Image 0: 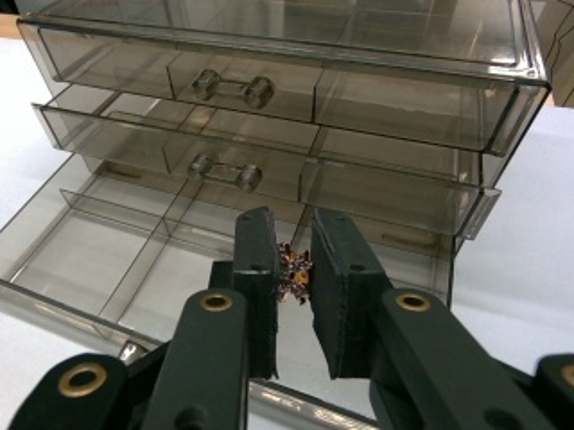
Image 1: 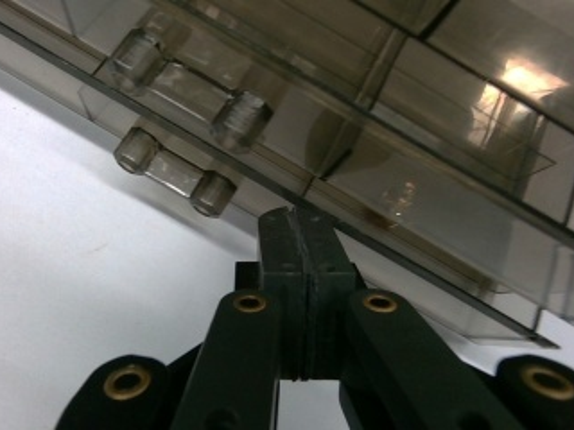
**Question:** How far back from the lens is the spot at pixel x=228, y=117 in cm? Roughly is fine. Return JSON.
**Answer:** {"result_cm": 8}

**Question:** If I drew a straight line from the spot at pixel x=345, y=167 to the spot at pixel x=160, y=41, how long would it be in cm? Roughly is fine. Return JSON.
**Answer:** {"result_cm": 5}

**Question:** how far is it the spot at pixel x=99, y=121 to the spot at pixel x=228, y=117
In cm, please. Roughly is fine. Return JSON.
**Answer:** {"result_cm": 7}

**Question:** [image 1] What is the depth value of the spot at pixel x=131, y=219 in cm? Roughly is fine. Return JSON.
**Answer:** {"result_cm": 12}

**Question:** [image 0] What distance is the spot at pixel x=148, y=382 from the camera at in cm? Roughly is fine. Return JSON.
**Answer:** {"result_cm": 6}

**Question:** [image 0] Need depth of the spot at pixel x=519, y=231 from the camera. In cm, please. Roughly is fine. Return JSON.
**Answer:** {"result_cm": 23}

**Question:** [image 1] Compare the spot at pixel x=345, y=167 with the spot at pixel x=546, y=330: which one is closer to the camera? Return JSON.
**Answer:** {"result": "spot at pixel x=345, y=167"}

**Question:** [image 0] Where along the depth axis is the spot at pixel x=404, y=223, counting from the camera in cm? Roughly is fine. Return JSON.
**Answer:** {"result_cm": 18}

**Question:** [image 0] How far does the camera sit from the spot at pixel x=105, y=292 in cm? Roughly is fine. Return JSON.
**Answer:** {"result_cm": 20}

